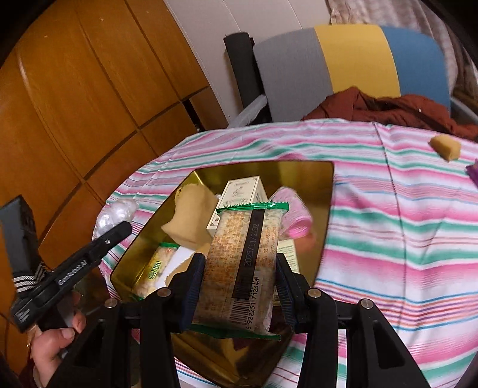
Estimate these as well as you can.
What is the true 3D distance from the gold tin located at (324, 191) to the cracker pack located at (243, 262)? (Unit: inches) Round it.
8
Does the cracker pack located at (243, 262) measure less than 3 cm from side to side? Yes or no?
No.
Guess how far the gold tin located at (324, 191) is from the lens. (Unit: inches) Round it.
10
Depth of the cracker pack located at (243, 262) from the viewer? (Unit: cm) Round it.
11
